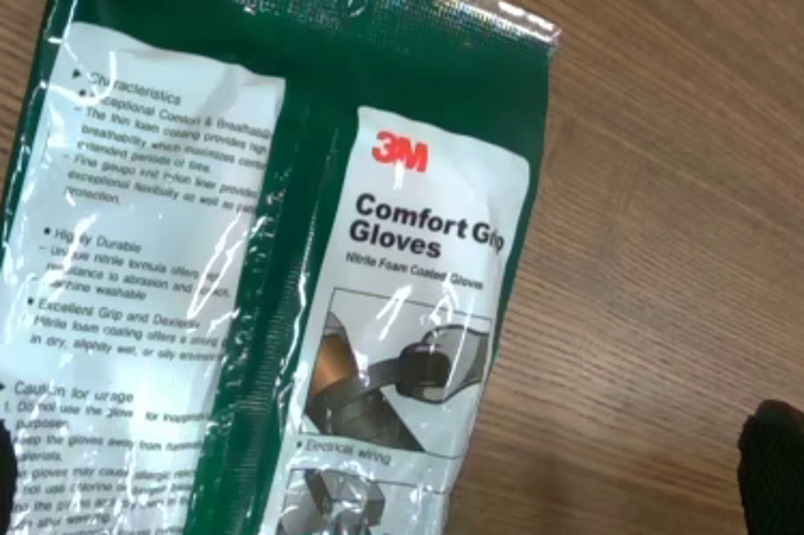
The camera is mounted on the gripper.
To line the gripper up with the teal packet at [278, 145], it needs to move 2.4 centimetres to the left.
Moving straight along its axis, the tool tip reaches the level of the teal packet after 9.0 centimetres.
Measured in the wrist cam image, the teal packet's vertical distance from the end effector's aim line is 0.8 centimetres up.
